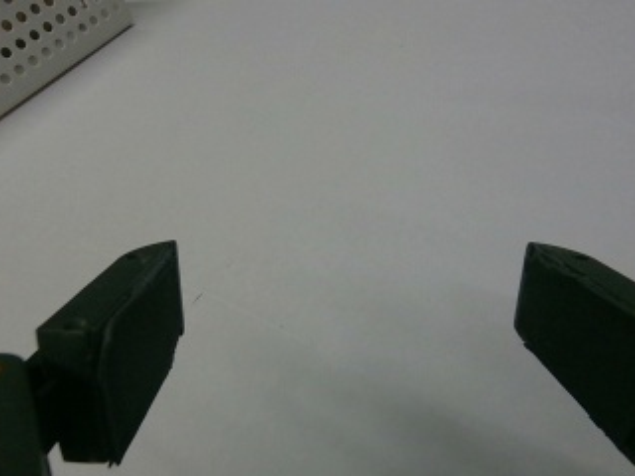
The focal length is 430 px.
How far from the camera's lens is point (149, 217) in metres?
0.220

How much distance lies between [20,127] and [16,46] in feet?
0.236

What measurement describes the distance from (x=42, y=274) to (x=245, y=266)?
111 millimetres

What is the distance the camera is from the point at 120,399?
67 mm

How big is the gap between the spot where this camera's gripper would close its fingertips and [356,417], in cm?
5.2

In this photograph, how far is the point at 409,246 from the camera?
0.168 meters

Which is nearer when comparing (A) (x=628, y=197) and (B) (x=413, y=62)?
(A) (x=628, y=197)

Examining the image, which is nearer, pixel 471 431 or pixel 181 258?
pixel 471 431

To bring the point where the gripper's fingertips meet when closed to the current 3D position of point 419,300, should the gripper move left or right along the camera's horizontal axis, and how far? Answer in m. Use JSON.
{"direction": "right", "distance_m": 0.029}

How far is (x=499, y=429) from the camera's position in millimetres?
120

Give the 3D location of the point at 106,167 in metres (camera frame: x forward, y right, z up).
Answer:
(0.264, -0.131, 0.044)

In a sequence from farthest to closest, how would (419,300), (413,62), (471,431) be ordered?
(413,62), (419,300), (471,431)

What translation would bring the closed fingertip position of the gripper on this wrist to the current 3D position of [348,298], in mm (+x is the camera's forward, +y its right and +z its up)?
(47, 4, -16)

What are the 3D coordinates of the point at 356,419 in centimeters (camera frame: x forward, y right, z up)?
(13.1, 1.2, -5.5)

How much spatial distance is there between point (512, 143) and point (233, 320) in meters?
0.142

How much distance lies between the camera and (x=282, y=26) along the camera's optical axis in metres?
0.341

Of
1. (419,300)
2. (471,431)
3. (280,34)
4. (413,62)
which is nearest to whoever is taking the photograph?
(471,431)

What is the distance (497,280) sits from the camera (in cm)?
15.0

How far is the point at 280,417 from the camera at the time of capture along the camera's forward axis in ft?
0.447

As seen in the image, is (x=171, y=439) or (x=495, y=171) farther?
(x=495, y=171)

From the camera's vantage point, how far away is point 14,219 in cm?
25.2

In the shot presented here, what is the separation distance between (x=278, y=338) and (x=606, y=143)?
0.154 metres

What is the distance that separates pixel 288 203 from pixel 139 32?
328 millimetres

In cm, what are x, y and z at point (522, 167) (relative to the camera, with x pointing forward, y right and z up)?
(18.1, 8.6, 2.9)

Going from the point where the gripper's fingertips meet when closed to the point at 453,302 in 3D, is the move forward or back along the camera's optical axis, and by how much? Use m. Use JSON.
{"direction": "forward", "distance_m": 0.036}

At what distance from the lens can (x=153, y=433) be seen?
143 millimetres

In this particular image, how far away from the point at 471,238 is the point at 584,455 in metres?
0.077
